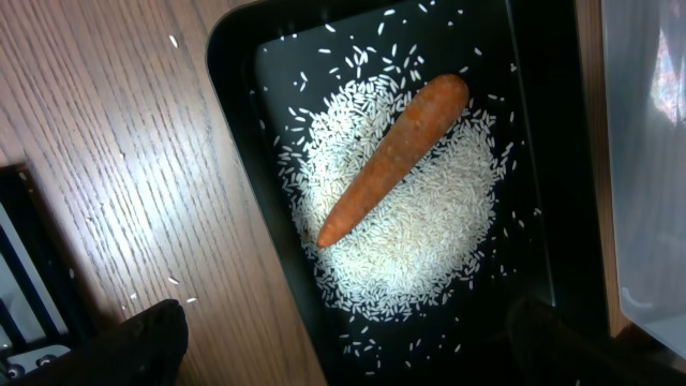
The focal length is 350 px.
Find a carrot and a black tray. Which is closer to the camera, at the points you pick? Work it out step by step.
Carrot: at (434, 108), depth ≈ 19.4 cm
Black tray: at (551, 250), depth ≈ 25.1 cm
Comparison: 19.4 < 25.1
Answer: carrot
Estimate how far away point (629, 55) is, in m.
0.215
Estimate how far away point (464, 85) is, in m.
0.198
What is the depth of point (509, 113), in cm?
22.5
